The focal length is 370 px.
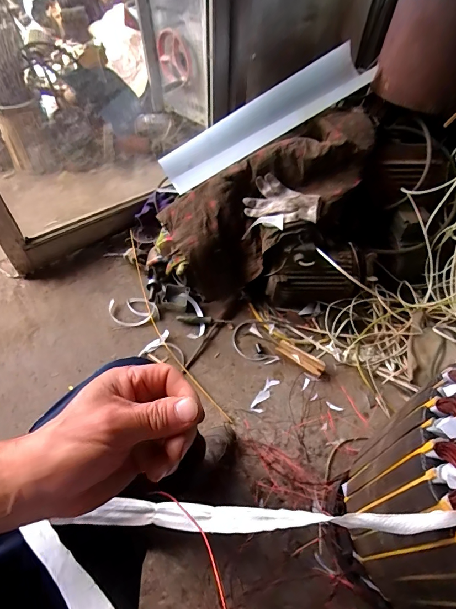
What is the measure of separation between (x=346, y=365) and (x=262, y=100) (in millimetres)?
769

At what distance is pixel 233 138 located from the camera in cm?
105.2

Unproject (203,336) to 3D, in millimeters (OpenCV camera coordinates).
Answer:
(-67, 87, 1001)

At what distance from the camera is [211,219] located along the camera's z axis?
930 mm

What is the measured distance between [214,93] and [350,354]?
33.33 inches

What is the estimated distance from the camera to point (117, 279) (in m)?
1.120

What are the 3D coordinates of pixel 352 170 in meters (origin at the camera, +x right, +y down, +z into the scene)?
(0.319, -0.343, 0.938)

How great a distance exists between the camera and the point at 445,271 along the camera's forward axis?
1.010 metres

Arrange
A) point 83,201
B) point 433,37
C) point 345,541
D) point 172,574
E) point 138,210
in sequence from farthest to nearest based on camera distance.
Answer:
point 83,201 > point 138,210 > point 433,37 > point 172,574 > point 345,541

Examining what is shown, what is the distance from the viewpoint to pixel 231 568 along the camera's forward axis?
2.325 feet

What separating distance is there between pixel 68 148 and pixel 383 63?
0.864m

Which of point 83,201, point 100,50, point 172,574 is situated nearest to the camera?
point 172,574

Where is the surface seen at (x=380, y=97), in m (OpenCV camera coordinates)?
(0.415, -0.564, 0.999)

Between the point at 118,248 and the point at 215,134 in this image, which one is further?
the point at 118,248

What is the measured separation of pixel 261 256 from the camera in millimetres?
981

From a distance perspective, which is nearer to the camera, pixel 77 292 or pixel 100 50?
pixel 77 292

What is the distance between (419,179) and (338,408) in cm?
63.6

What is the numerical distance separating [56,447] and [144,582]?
0.639 m

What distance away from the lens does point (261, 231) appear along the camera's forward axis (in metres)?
0.948

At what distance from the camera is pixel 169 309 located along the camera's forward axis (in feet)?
3.456

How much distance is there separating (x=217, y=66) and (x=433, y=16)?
533 millimetres

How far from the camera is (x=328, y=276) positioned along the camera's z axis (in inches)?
38.48

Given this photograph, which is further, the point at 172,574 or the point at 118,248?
the point at 118,248
